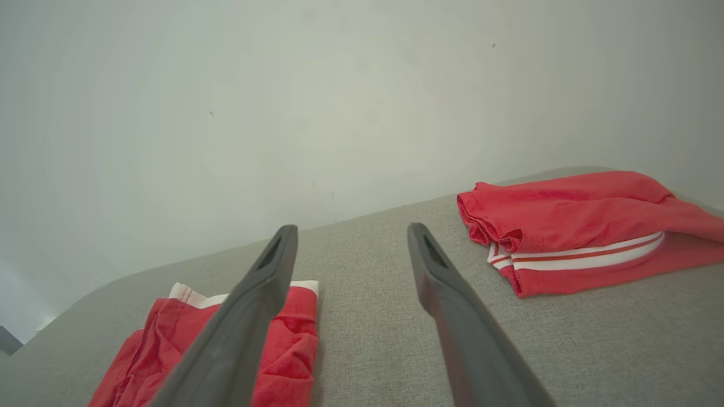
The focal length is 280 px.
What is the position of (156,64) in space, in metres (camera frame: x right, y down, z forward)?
(-0.415, -0.329, 0.555)

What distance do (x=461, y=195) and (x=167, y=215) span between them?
2.330 feet

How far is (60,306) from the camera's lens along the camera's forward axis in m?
0.900

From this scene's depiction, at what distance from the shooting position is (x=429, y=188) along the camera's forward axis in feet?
2.011

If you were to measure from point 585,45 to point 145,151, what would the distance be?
3.038 feet

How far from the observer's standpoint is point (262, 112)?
57.6 centimetres

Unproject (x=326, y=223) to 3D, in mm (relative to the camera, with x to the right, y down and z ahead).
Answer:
(-83, -5, 673)

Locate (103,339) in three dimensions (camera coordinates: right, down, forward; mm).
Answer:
(-352, 158, 369)

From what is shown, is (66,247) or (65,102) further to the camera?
(66,247)

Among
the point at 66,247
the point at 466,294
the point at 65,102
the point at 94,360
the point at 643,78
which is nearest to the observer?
the point at 466,294

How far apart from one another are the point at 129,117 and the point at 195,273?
425mm

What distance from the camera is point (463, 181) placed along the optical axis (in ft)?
1.966

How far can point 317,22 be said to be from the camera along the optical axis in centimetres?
50.0

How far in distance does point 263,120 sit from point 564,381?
61.9 cm

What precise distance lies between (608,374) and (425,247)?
0.180 m

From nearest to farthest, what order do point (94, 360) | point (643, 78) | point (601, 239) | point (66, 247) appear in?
point (601, 239) → point (94, 360) → point (643, 78) → point (66, 247)

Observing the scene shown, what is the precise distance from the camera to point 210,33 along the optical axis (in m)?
0.523

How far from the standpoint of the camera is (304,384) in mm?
207

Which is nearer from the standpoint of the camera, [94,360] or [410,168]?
[94,360]

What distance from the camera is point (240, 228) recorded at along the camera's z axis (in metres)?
0.703

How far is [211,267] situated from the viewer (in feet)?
1.552

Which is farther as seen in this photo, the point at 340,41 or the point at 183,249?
the point at 183,249

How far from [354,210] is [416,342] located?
0.447 metres
